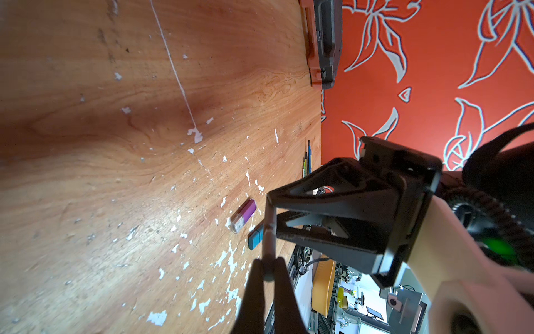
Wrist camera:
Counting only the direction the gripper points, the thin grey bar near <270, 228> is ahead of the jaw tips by 0.024 m.
